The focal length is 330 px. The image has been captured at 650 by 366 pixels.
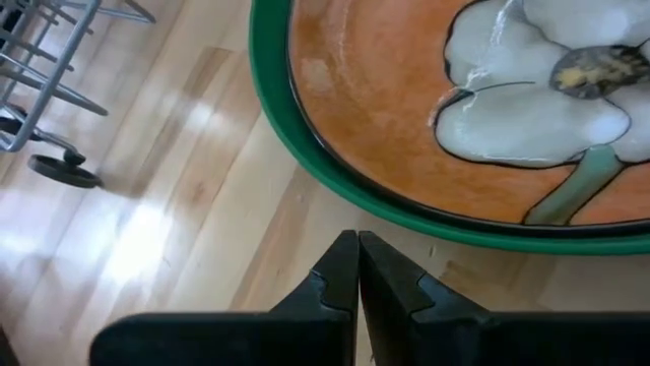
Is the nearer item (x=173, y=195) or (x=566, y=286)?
(x=566, y=286)

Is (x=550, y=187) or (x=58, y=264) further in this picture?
(x=58, y=264)

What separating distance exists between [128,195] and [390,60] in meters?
0.212

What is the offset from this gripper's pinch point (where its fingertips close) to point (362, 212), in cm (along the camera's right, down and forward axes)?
(0.6, -0.6, 4.8)

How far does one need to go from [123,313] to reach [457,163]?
226mm

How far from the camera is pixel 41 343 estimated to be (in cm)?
24.8

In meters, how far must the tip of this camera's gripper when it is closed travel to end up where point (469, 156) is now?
0.054

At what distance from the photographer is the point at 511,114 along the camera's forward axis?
12.0 cm

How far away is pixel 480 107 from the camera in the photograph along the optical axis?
127mm

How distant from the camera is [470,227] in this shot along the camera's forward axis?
10.7 cm

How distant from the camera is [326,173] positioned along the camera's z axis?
0.419ft

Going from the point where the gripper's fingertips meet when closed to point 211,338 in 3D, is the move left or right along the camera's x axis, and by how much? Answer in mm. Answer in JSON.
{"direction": "left", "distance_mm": 23}

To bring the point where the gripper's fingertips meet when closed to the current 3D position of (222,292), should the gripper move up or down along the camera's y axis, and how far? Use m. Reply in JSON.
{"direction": "down", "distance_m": 0.040}

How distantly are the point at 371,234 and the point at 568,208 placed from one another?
0.062 meters

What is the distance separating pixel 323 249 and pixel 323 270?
3.45 inches

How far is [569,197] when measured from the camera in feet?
0.336

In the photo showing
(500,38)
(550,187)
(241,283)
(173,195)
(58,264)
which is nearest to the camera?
(550,187)

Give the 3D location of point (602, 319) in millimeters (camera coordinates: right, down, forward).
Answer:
(30, 14, 35)

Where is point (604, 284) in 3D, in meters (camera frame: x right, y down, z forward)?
(0.094, 0.033, 0.111)

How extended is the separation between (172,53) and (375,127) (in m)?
0.210

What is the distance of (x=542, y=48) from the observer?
0.403ft

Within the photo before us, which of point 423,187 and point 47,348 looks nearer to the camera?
point 423,187

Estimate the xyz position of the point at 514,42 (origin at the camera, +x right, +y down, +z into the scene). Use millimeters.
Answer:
(73, -57, 128)

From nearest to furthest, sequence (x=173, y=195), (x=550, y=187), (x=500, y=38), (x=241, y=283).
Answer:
(x=550, y=187), (x=500, y=38), (x=241, y=283), (x=173, y=195)

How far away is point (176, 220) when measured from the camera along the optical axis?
0.214 meters

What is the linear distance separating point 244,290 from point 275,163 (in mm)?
72

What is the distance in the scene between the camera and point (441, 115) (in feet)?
0.437
